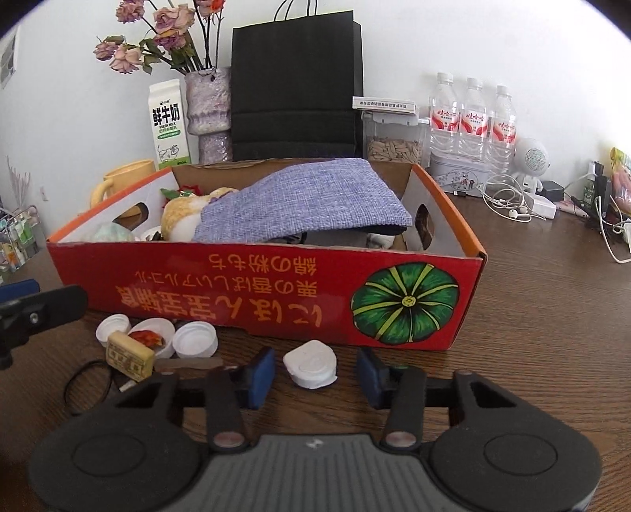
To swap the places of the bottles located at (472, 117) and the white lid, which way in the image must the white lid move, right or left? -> Right
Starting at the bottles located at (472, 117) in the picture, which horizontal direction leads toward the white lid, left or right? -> Left
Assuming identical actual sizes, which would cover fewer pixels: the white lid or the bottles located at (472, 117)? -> The bottles
